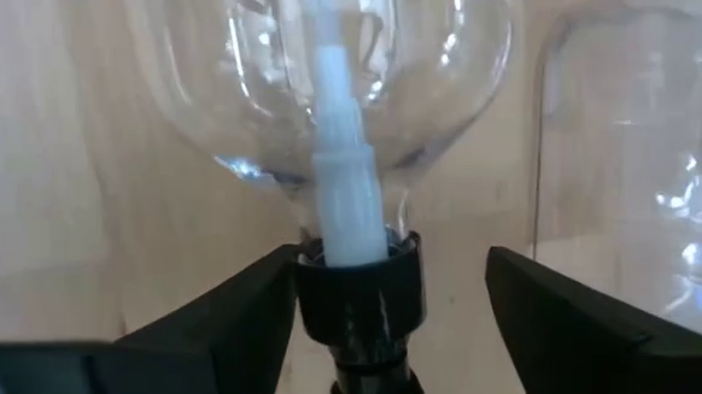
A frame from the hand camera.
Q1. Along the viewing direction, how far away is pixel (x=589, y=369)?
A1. Maybe 6.5 cm.

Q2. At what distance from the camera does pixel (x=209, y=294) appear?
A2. Approximately 7.5 cm.

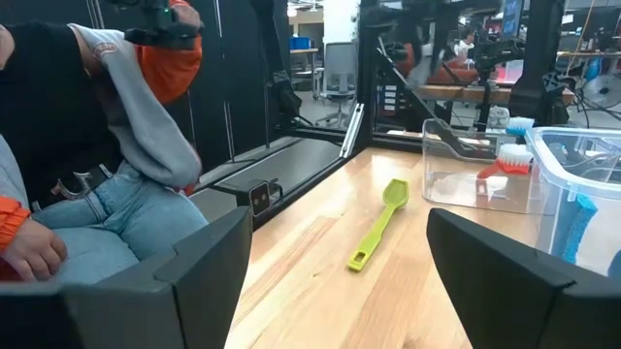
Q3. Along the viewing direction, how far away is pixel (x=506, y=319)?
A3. Maybe 6.9 cm.

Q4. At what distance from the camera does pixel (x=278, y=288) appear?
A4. Approximately 34.7 cm.

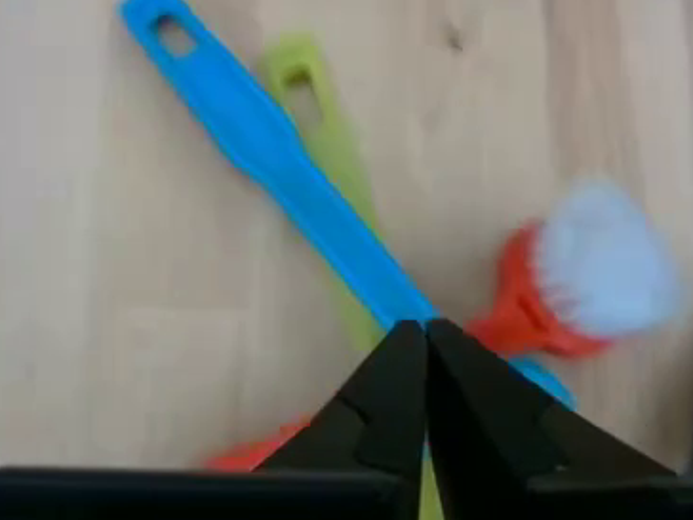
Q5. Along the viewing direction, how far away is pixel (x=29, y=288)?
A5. Maybe 18.0 cm.

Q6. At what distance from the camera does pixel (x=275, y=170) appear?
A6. Approximately 18.1 cm.

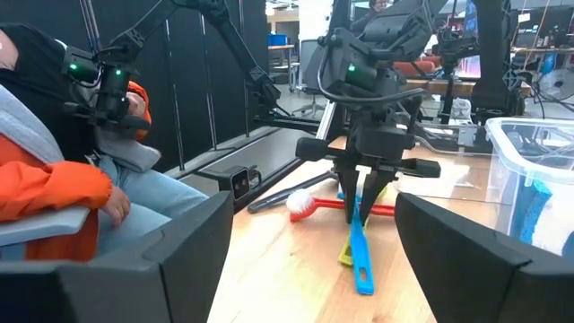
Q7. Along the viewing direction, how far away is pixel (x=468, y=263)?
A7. Maybe 6.8 cm.

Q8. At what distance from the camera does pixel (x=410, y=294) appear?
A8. Approximately 30.0 cm.

